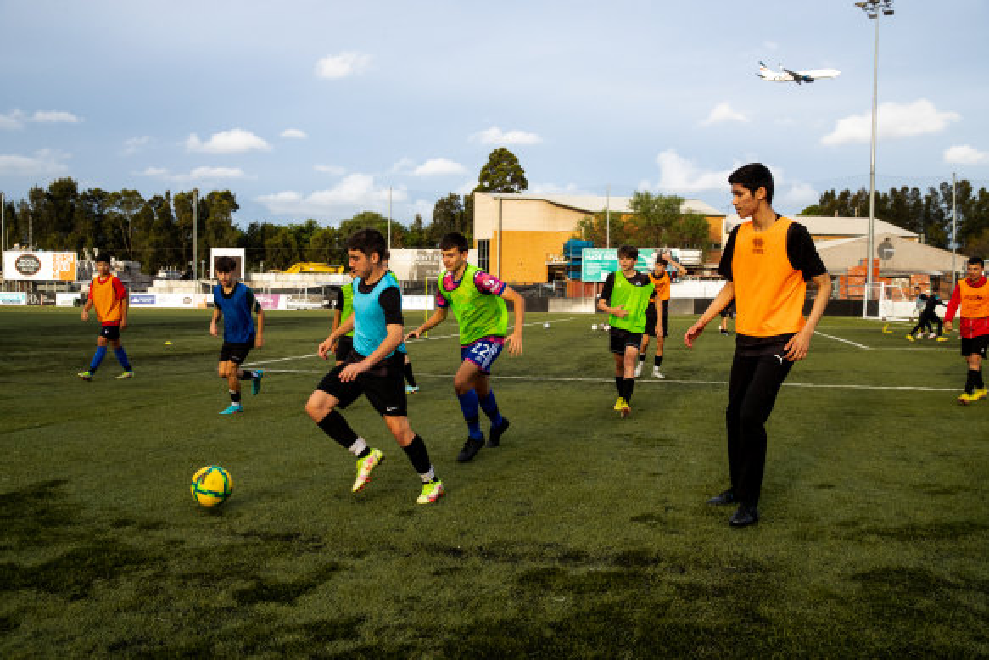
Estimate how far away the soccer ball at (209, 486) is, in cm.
484.8
